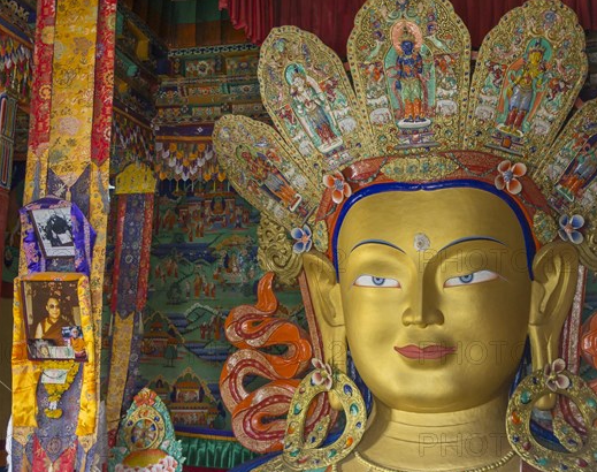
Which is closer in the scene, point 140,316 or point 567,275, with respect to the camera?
point 567,275

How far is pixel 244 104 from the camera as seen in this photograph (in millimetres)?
6548

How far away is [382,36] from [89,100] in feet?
5.89

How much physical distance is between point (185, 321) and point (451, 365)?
2.64 metres

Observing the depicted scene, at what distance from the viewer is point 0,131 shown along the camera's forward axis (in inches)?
200

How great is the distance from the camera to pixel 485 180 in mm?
5163

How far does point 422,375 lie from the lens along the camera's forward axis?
16.1ft

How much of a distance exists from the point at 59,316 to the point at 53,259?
296 mm

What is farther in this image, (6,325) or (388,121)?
(6,325)

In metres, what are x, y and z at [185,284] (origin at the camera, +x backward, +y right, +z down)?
(-6.93, -0.89, 0.39)

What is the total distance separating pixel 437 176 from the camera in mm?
5145

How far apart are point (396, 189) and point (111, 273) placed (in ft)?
7.93

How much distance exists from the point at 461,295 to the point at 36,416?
93.0 inches

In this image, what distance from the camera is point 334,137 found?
17.6 ft

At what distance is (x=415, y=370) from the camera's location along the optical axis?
16.1 ft

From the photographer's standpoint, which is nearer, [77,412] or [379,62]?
[77,412]

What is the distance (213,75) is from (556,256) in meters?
2.91

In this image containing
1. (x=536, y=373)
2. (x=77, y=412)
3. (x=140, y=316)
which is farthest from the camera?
(x=140, y=316)

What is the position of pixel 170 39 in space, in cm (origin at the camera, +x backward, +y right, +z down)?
(-672, -98, -151)

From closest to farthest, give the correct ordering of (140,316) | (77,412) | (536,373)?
1. (77,412)
2. (536,373)
3. (140,316)

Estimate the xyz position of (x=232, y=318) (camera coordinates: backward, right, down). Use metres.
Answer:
(-5.72, -0.43, 0.54)

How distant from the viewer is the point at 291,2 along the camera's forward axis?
19.0ft

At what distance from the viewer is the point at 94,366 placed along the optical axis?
14.0 ft
